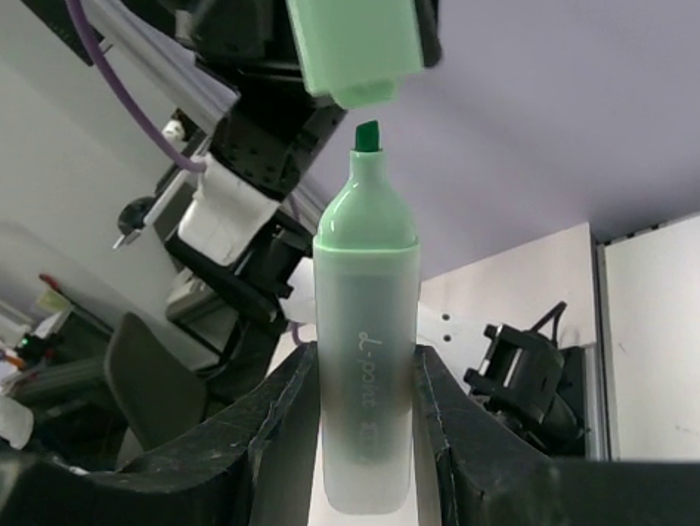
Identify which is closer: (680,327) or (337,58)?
(337,58)

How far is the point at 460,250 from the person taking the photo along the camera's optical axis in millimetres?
830

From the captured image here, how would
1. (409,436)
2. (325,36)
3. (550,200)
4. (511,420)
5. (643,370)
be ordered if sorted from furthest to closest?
(550,200)
(643,370)
(511,420)
(409,436)
(325,36)

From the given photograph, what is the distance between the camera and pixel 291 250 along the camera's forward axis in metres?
0.55

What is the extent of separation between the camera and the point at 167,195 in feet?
2.77

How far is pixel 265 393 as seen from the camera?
0.350 ft

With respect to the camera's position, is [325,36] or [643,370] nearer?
[325,36]

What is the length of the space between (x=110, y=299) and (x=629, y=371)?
2.58 metres

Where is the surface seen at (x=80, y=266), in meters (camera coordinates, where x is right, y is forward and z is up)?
(-1.184, 2.626, -0.018)

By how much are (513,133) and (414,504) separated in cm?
44.2

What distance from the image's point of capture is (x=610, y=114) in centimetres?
62.3

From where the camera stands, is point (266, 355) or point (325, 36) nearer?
point (325, 36)

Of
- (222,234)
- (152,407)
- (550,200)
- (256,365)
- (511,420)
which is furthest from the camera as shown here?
(256,365)

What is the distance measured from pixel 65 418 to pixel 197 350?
98.0 cm

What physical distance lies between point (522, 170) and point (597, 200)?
103 mm

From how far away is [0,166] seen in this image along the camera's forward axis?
247.9 centimetres

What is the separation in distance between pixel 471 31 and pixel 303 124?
13.56 inches

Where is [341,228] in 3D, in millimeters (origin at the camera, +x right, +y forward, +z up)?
(-2, 129, 8)

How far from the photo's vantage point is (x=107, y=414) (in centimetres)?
310.0

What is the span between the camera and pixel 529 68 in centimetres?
61.1

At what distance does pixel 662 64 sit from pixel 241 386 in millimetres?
2351

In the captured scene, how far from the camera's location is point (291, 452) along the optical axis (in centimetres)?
10.7

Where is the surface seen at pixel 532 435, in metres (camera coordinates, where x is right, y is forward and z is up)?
(0.169, 0.522, -0.160)
